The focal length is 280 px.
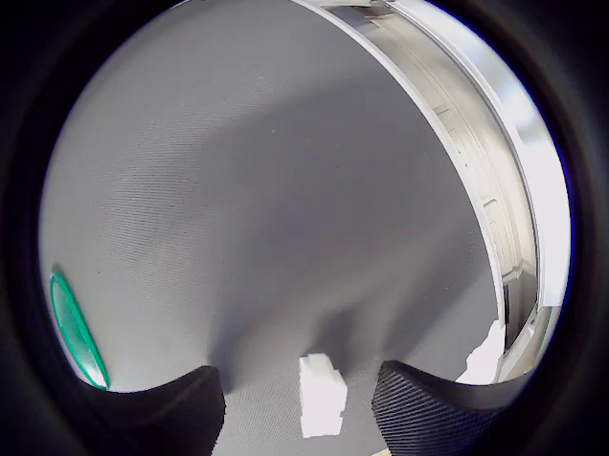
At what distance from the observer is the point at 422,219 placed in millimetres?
82

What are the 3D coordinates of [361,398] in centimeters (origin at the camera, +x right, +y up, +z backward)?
(2.2, -6.6, -8.1)

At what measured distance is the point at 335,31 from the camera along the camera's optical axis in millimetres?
78

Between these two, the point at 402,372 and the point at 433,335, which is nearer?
the point at 402,372

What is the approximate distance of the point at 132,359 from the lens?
70 millimetres

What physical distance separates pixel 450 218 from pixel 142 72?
0.15 meters

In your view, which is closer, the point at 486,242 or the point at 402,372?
the point at 402,372

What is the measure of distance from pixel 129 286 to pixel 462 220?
0.403 ft

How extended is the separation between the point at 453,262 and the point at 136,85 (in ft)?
0.49

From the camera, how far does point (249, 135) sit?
75 millimetres

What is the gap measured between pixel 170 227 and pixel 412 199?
76mm

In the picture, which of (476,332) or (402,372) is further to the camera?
(476,332)

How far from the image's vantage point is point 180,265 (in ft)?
0.24

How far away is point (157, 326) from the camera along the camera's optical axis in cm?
7.2

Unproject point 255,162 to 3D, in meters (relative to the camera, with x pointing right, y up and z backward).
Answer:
(-0.014, 0.019, -0.076)

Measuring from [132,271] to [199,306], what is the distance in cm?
2.8

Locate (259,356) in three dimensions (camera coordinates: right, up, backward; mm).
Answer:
(-15, -41, -76)

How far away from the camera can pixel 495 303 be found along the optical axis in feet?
0.29

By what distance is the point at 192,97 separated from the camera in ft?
0.24

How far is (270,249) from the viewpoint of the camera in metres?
0.08

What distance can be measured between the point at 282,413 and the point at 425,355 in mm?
60
